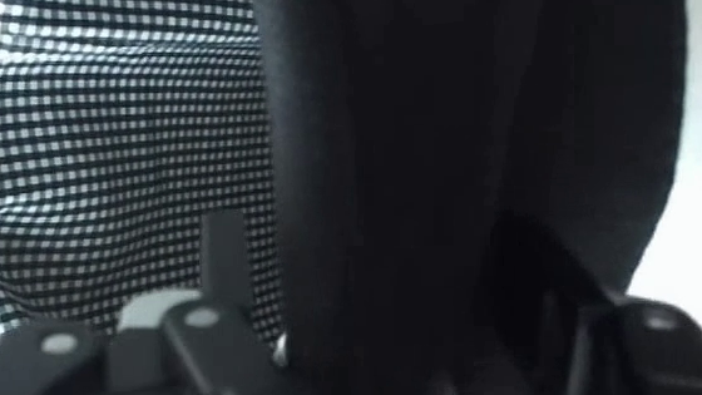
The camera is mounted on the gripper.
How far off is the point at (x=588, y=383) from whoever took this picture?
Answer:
140 millimeters
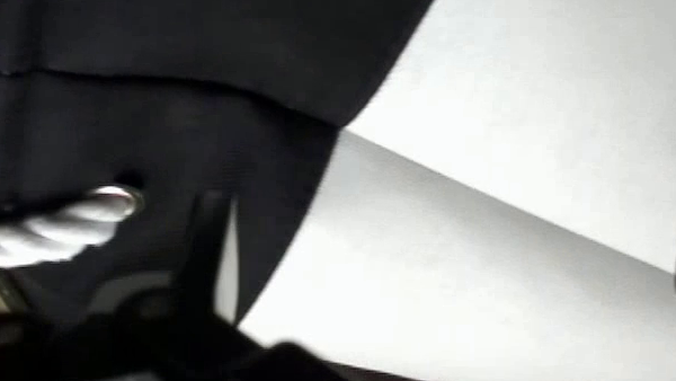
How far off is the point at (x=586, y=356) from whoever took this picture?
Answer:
342 millimeters
